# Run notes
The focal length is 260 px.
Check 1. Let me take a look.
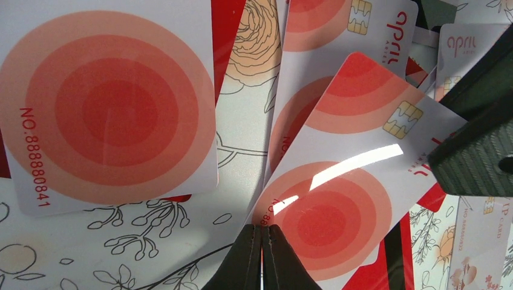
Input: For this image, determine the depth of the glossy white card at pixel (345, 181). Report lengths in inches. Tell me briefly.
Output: 3.9 in.
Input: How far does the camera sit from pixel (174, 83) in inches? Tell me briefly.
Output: About 3.0 in.
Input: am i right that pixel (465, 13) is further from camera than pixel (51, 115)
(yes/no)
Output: yes
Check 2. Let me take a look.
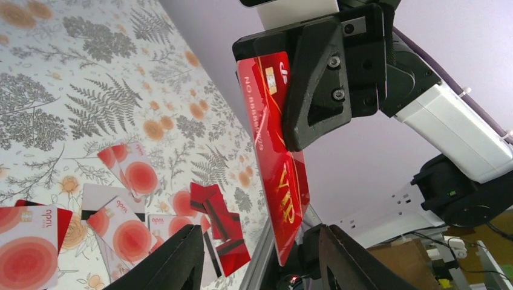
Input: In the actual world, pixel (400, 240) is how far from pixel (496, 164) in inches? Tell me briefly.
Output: Around 23.7 in, point to point.
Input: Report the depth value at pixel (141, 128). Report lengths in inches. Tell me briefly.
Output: Close to 17.6 in.
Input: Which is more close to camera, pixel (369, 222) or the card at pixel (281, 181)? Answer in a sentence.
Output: The card at pixel (281, 181) is closest.
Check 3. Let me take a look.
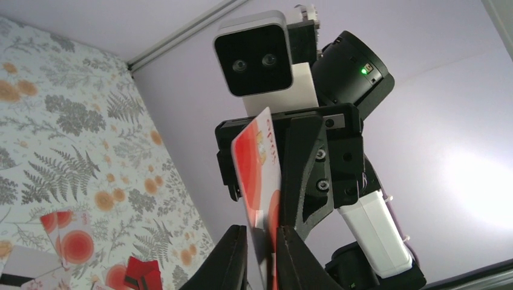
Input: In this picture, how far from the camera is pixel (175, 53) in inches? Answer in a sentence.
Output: It's about 32.3 in away.
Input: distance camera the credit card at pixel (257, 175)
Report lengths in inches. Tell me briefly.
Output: 3.5 in, roughly.
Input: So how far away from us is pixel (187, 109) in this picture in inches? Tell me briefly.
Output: Roughly 32.8 in from the viewpoint.
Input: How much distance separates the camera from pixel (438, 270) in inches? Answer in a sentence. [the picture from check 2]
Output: It's about 31.9 in away.
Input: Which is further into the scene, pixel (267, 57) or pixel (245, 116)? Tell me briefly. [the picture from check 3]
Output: Pixel (245, 116), I'd say.
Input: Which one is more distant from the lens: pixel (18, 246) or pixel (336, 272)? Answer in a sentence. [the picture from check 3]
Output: It's pixel (336, 272).
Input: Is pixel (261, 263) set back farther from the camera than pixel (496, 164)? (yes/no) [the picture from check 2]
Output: yes
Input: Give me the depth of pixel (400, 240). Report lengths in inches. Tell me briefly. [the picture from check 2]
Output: Around 32.1 in.
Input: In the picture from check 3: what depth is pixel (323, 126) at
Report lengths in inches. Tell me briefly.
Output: About 6.1 in.
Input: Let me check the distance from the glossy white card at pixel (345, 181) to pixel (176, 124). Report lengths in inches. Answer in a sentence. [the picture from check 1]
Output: My estimate is 2.5 in.
